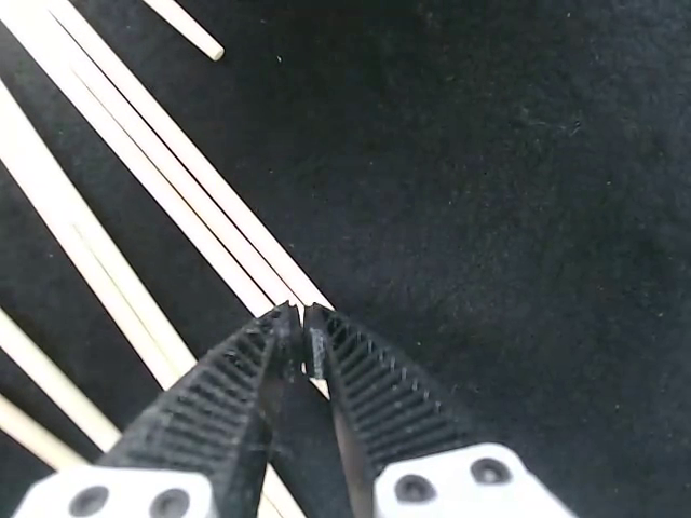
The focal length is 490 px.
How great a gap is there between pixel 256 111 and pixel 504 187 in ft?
0.256

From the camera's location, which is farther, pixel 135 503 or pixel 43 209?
pixel 43 209

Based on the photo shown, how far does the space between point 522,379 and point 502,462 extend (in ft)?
0.247

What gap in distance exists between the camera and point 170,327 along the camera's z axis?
0.140m

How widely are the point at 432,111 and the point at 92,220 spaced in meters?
0.104

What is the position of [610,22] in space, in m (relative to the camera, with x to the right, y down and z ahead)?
(0.085, -0.072, 0.154)

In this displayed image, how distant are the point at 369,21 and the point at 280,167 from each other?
0.172ft

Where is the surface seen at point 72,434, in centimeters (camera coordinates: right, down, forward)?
(-7.4, 5.1, 13.6)

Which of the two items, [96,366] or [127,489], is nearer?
[127,489]

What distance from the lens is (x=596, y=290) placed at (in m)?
0.150

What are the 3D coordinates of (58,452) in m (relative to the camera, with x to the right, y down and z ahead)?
(-0.078, 0.056, 0.136)

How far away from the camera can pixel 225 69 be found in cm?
14.5

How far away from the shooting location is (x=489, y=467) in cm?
7.9

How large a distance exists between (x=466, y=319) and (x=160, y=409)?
0.297 ft

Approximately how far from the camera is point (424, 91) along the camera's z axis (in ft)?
0.488

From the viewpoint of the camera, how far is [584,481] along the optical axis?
0.483ft

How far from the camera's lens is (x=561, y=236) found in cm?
15.0

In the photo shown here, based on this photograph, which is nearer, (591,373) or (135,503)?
(135,503)

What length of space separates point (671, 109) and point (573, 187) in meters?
0.041

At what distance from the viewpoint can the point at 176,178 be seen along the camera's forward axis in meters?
0.142

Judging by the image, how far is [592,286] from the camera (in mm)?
150
